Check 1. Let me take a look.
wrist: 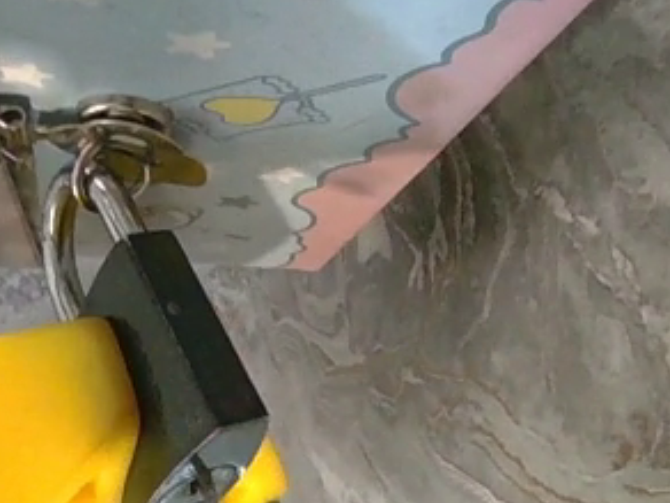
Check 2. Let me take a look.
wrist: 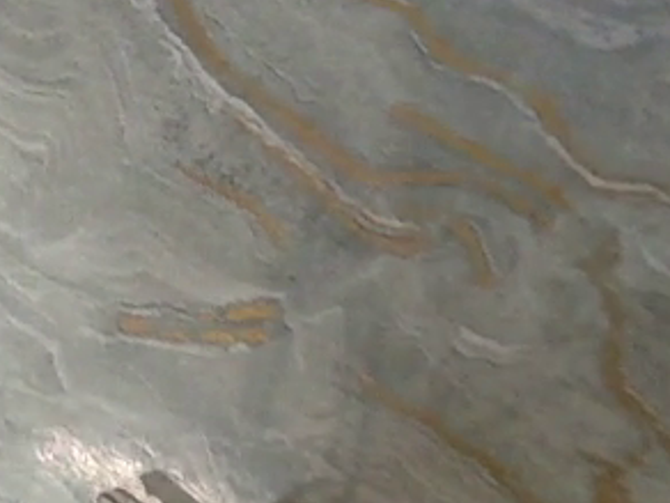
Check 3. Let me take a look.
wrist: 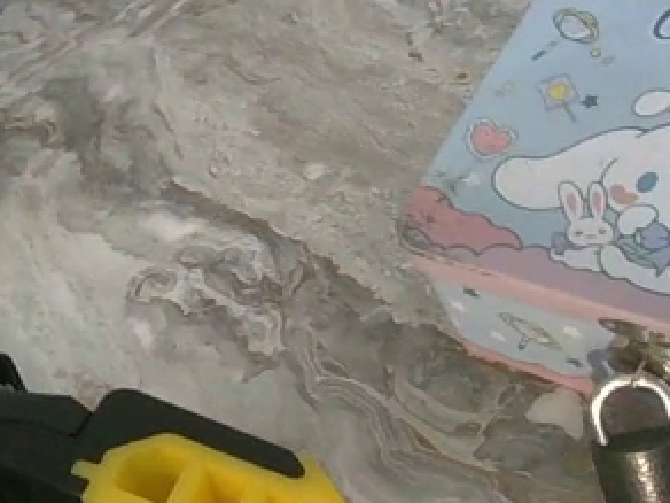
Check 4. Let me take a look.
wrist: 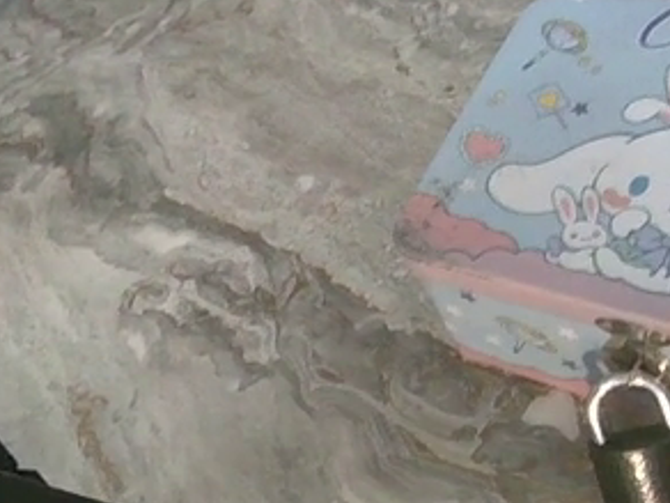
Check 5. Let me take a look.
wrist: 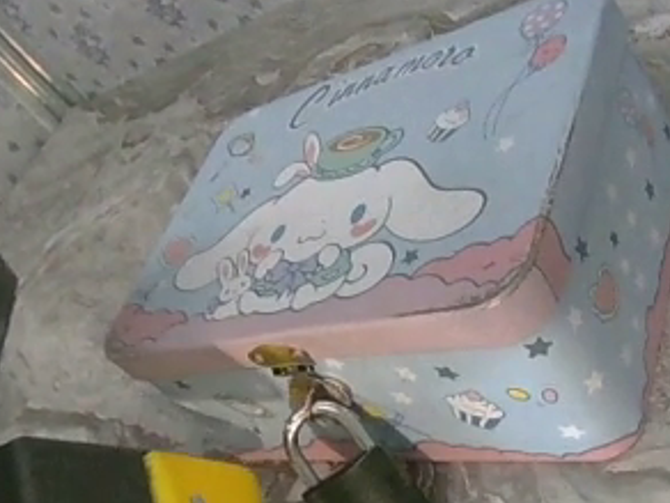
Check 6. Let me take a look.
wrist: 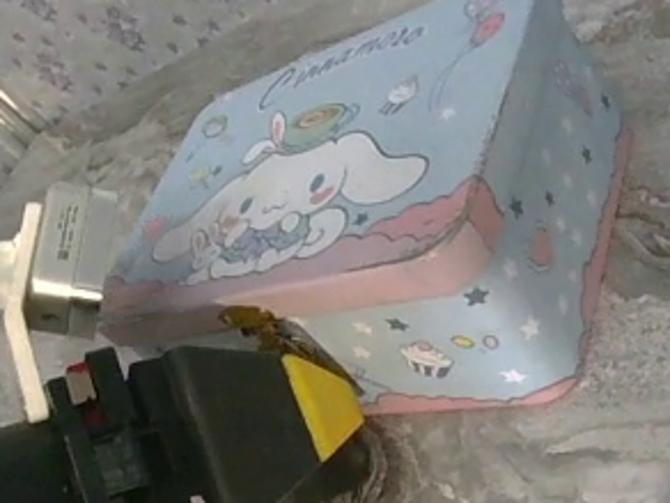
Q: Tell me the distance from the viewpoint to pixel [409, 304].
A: 9.5 inches
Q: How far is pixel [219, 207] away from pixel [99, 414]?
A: 3.7 inches
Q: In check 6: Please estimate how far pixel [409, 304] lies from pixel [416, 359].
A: 1.2 inches
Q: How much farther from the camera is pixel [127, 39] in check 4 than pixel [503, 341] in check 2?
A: 19.2 inches
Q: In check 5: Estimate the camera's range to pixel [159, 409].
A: 16.2 inches
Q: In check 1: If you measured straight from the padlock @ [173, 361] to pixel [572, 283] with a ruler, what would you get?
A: 2.5 inches
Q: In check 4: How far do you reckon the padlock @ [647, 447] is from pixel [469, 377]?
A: 3.3 inches
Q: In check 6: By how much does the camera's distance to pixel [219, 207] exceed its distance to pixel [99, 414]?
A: 2.8 inches
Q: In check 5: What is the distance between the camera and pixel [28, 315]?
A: 23.2 inches
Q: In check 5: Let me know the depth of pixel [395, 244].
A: 10.0 inches
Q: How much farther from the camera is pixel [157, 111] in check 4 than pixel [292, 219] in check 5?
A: 9.1 inches
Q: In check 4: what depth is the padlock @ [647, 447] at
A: 11.2 inches
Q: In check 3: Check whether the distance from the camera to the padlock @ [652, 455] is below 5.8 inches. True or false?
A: False
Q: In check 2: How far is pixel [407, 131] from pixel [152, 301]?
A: 1.6 inches
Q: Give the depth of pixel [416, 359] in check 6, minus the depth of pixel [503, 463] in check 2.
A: 6.5 inches
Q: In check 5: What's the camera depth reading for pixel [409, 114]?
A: 11.7 inches
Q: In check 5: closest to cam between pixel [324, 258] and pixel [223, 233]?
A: Pixel [324, 258]
